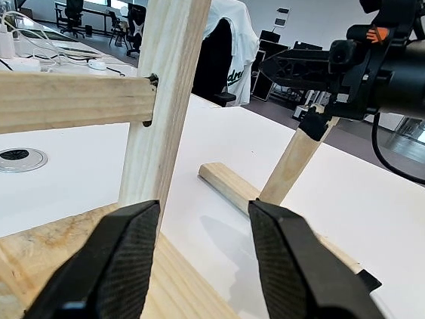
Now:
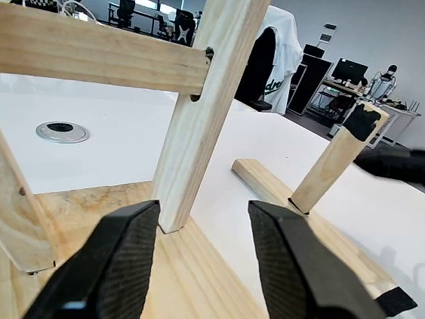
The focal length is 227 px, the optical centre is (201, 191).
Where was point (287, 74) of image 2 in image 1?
[246, 63]
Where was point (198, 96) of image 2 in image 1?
[149, 121]
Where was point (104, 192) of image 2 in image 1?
[69, 223]
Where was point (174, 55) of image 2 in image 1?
[118, 89]
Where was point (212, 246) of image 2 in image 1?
[186, 261]
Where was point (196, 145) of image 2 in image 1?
[155, 169]
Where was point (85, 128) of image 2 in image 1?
[42, 151]
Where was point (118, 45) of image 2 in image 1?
[55, 90]
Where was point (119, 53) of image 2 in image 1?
[57, 97]
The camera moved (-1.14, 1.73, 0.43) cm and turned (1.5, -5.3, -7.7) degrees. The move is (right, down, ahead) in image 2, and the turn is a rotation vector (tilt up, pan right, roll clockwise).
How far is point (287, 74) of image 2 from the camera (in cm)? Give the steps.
Match in image 1: (246, 63)
Lens distortion: small
Without the rotation = (246, 63) rotated by (-1.5, 5.3, 7.7) degrees = (284, 76)
Parallax in x = 284 - 287 = -3 px, too small to triangulate
Depth: about 145.4 cm
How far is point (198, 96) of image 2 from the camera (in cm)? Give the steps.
Match in image 1: (149, 121)
Lens distortion: small
Without the rotation = (149, 121) rotated by (-1.5, 5.3, 7.7) degrees = (180, 124)
Parallax in y = 124 - 96 = 28 px
Pixels from centre = 124 - 191 = -67 px
Depth = (focal length * move down - pixels from centre * move ahead) / parallax = (227 * 1.73 - (-67) * 0.43) / 28 = (392.71 - (-28.81)) / 28 = 421.52 / 28 = 15.1 cm
